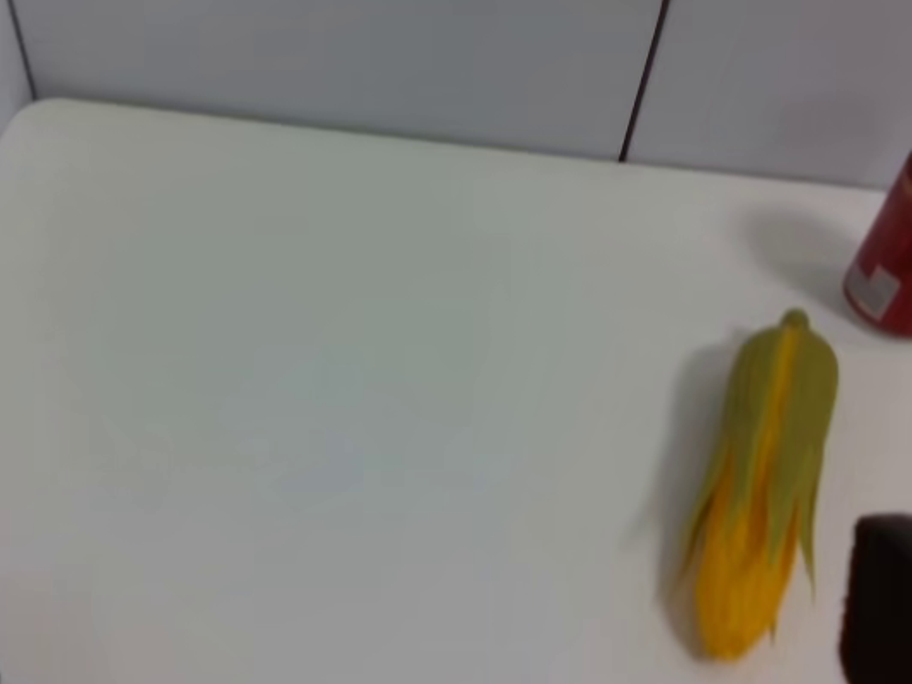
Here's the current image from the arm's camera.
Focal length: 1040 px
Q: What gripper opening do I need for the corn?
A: About 1.8 inches.
